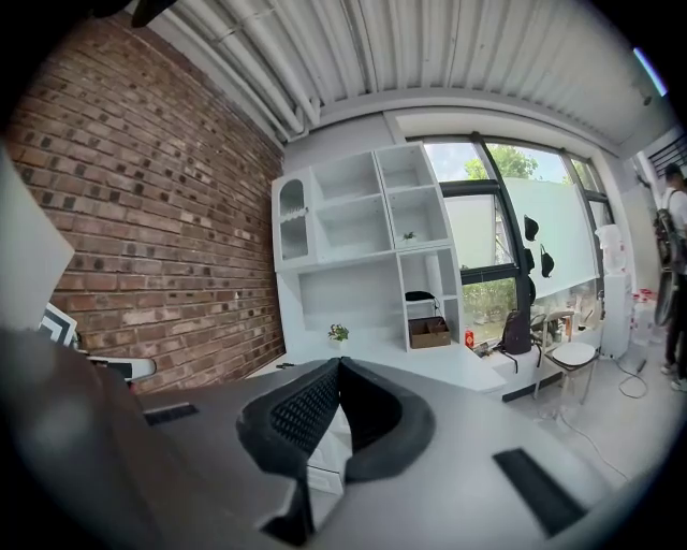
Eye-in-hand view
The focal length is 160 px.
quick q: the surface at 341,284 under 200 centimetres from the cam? yes
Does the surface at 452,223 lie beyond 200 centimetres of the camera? no
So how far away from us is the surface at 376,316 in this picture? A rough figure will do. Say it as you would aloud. one hundred nine centimetres
